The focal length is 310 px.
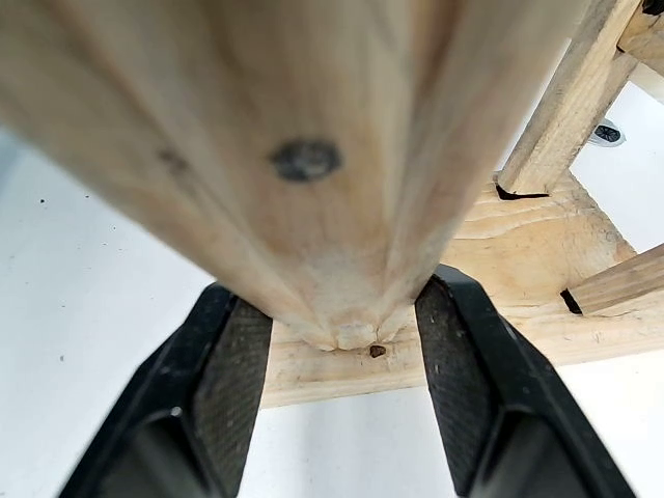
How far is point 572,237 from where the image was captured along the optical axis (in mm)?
192

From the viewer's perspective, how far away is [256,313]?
0.076 metres

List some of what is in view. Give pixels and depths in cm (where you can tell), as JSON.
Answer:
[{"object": "leg", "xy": [302, 156], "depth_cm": 4.2}, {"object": "small screw", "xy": [607, 132]}]

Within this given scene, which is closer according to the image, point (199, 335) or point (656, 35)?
point (199, 335)

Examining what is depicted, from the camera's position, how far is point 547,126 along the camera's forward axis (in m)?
0.167

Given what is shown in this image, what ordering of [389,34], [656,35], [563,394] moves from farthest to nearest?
[656,35] → [563,394] → [389,34]

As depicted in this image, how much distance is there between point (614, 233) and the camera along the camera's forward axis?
0.650ft

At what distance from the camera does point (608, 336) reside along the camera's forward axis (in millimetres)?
161

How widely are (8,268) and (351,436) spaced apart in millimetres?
239

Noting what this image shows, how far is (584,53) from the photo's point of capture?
0.451ft

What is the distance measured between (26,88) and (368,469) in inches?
5.95

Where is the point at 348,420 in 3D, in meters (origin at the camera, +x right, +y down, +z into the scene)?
(0.004, 0.070, 0.138)

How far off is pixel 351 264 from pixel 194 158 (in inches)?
1.25

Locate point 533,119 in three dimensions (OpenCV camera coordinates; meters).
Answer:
(0.108, -0.077, 0.174)

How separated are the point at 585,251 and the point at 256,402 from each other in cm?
20.2

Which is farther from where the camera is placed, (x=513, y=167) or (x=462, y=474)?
(x=513, y=167)

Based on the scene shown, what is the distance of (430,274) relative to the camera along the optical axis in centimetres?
7.6

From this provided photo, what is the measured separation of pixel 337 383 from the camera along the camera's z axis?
139 mm
